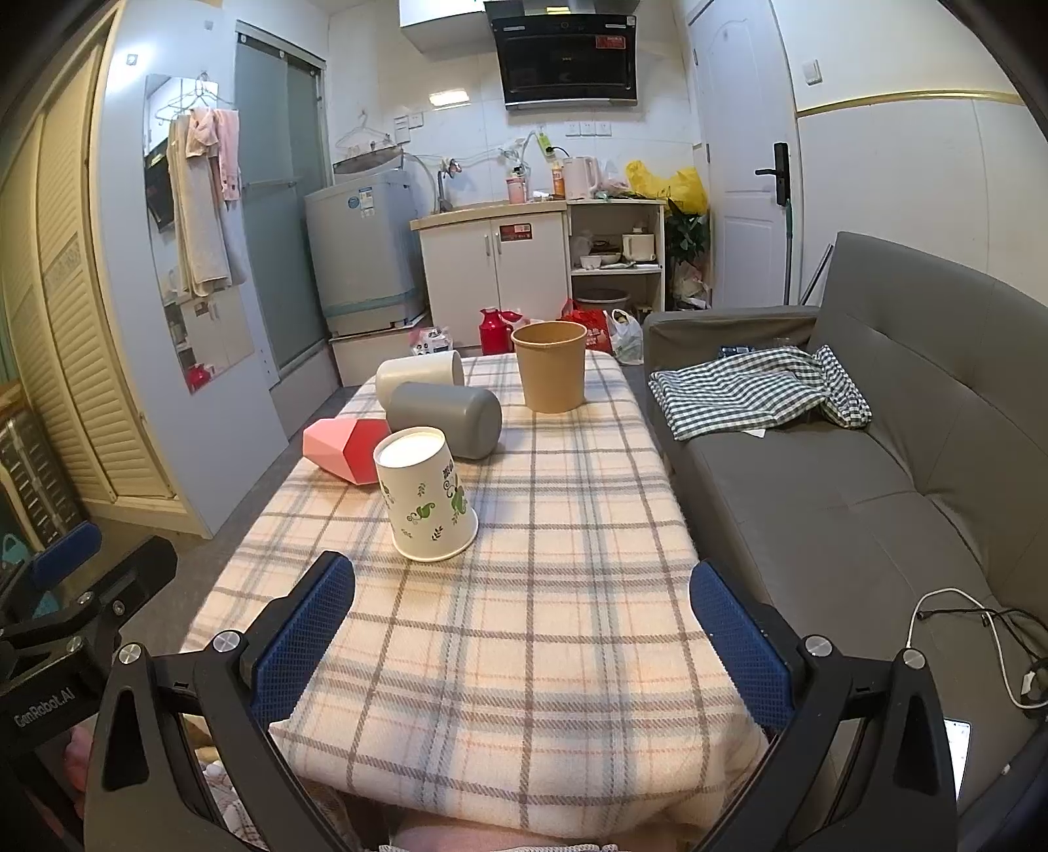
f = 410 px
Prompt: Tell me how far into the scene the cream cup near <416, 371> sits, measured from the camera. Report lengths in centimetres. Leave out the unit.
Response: 46.8

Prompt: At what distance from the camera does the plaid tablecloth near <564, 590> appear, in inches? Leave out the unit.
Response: 10.1

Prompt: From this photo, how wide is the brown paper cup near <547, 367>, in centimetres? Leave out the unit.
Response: 7.6

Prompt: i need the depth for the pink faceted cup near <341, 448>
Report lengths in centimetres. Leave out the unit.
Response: 34.0

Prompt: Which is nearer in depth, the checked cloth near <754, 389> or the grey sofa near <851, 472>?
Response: grey sofa

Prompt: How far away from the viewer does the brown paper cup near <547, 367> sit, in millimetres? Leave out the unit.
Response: 439

